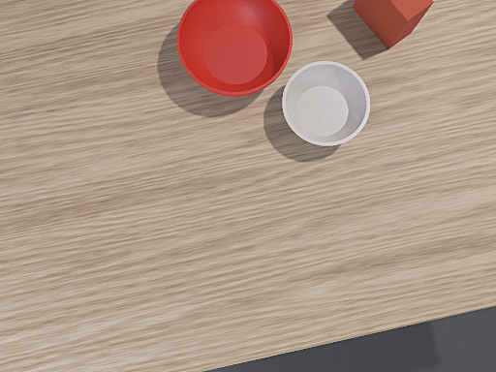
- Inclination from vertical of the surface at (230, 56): 90 degrees
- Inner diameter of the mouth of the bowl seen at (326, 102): 3.5 inches
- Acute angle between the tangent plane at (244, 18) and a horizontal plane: 42 degrees
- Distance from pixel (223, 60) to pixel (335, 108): 5.6 inches
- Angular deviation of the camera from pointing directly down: 8 degrees
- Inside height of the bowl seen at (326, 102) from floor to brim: 1.1 inches
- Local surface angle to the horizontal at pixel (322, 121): 0 degrees
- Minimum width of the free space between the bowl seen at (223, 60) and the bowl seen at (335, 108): 0.4 inches
